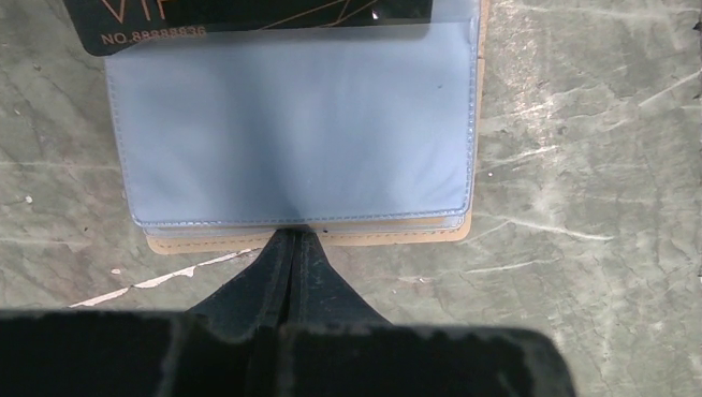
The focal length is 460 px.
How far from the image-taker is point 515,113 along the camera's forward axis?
139mm

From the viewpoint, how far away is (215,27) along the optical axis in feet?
0.356

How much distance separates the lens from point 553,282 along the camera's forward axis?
17.2 centimetres

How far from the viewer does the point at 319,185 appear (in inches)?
4.96

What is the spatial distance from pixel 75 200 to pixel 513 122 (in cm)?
13.9

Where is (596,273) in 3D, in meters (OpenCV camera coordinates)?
(0.087, 0.026, 0.171)

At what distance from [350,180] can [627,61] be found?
0.281ft

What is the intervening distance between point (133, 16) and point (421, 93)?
0.240 feet

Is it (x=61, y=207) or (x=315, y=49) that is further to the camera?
(x=61, y=207)

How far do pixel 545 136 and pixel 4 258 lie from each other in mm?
182

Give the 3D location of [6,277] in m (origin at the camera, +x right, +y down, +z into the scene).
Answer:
(-0.121, 0.028, 0.155)

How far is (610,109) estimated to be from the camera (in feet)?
0.462

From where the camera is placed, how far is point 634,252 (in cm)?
16.8

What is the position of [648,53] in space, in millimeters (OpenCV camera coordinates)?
(83, -41, 134)

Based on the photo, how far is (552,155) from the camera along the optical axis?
14.7cm

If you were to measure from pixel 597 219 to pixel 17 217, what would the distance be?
0.192 m

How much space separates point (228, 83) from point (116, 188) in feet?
0.184

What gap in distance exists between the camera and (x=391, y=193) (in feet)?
0.418

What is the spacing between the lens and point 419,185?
127mm

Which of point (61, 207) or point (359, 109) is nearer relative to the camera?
point (359, 109)

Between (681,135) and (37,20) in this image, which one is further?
(681,135)
